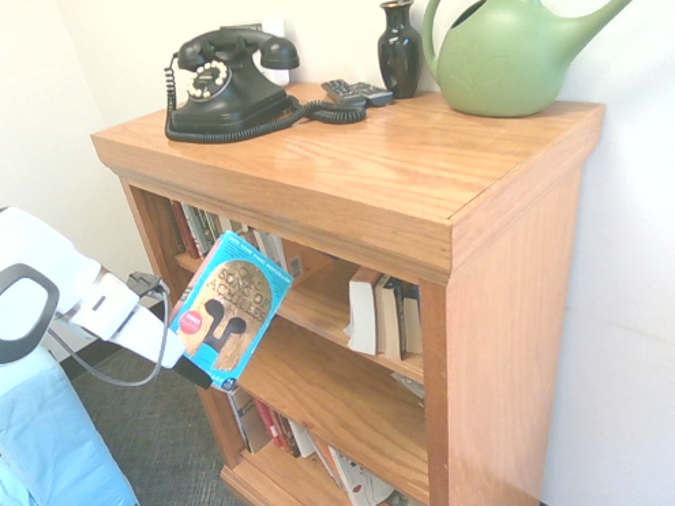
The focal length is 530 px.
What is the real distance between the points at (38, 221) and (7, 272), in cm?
7.7
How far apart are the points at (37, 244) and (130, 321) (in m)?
0.133
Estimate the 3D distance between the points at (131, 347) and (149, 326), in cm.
3.0
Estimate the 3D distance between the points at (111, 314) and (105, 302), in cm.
2.4
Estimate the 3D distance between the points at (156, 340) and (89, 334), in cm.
8.6
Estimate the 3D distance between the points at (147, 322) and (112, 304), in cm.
4.5
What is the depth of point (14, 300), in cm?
55.9
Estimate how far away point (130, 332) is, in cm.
61.9
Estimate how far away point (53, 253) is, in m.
0.610
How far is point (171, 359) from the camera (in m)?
0.641
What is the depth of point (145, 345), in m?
0.623
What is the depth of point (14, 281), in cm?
56.2
